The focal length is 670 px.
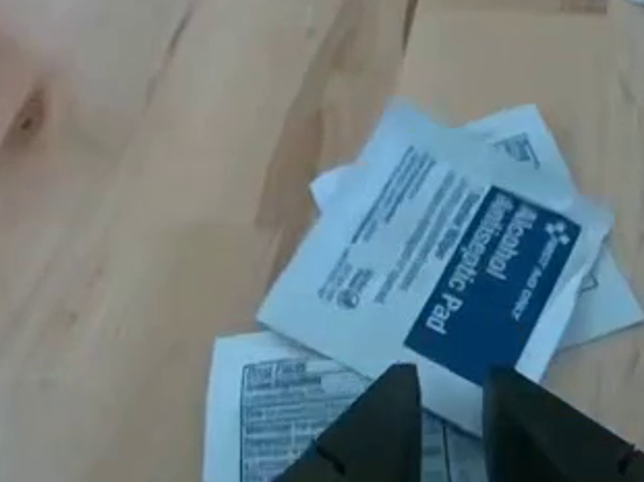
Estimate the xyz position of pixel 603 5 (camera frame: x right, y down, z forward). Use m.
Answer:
(0.064, -0.053, 0.148)

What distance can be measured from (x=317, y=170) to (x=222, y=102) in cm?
3.0

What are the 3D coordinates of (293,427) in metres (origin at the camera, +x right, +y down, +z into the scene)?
(-0.005, 0.032, 0.115)

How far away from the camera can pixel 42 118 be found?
162mm

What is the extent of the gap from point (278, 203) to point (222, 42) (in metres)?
0.049

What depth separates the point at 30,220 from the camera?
0.149 m

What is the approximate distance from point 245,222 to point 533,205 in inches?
2.25

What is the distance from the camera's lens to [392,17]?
15.8 centimetres

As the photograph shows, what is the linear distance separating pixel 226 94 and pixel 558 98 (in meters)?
0.073

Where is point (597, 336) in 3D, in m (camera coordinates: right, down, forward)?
(0.048, 0.017, 0.113)

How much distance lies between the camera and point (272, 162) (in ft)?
0.473

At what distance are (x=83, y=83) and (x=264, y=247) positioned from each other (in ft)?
0.216

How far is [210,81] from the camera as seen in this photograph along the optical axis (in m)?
0.159

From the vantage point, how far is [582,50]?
0.470ft

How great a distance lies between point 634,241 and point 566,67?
4.4cm

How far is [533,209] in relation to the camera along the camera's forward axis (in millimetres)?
125

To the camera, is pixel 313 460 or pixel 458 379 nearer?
pixel 313 460

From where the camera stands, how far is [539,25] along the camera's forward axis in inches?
5.86

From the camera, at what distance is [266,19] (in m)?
0.165

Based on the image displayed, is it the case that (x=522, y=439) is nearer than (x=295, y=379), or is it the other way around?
(x=522, y=439)

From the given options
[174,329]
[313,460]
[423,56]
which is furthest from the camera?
[423,56]

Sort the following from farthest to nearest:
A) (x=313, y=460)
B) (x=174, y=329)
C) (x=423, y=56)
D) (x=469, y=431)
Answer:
(x=423, y=56) > (x=174, y=329) > (x=469, y=431) > (x=313, y=460)

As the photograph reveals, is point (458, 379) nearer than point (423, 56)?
Yes
